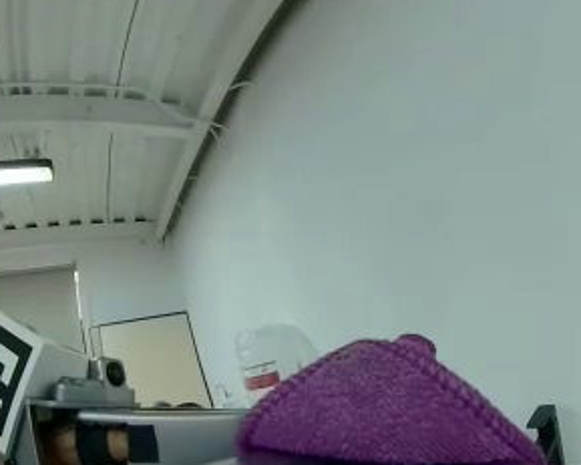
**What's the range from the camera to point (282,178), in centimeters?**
150.1 centimeters.

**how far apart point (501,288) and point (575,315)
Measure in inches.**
7.5 inches.

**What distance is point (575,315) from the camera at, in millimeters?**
438 millimeters.

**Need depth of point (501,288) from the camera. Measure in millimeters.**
599 millimeters.

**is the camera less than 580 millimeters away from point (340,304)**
Nope.

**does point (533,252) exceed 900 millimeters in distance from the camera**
Nope.

